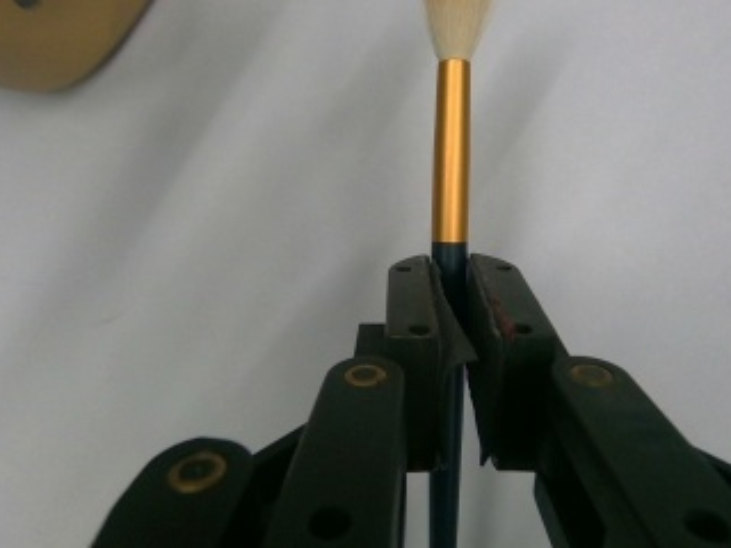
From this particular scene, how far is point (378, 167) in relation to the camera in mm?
135

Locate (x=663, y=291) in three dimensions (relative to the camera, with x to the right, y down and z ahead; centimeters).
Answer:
(8.0, 0.5, 12.7)

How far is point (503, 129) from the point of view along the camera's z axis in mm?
131

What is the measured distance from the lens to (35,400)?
0.482 feet

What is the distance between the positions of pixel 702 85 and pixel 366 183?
0.305ft

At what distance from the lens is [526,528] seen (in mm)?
131

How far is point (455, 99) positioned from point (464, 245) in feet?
0.10

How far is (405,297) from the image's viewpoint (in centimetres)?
8.9

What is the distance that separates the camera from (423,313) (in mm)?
84

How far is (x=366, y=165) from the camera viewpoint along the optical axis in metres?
0.14

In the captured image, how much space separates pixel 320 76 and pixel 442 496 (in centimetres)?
10.9

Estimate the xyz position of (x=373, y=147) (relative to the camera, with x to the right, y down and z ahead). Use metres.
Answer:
(0.002, -0.034, 0.135)

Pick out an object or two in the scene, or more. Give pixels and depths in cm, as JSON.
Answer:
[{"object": "brush", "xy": [453, 147], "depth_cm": 9.8}, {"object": "cup", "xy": [19, 39], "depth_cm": 11.7}]

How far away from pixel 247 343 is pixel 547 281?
0.08 m

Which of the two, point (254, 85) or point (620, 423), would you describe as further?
point (254, 85)

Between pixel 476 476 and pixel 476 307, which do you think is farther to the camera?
pixel 476 476

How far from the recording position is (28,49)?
120mm

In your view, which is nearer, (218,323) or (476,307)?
(476,307)
